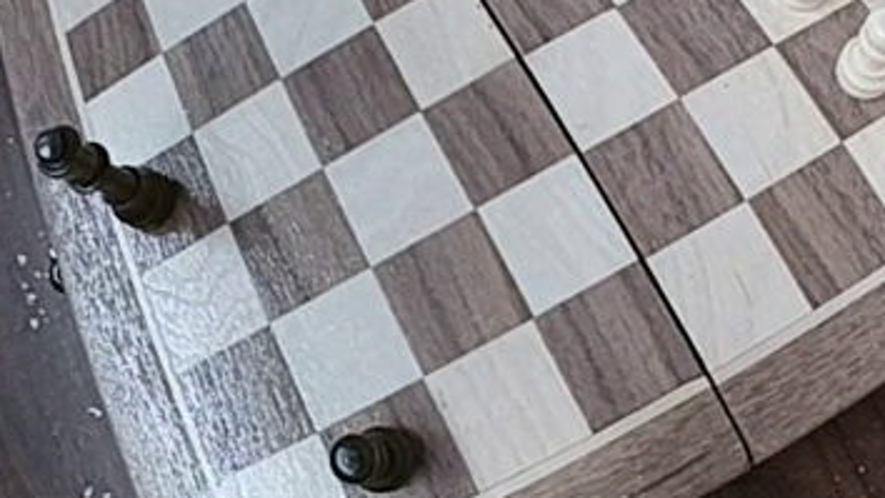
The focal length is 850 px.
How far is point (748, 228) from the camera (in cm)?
19.0
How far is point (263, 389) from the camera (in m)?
0.21
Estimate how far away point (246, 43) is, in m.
0.24
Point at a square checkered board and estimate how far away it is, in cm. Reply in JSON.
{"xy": [391, 249], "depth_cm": 21.0}
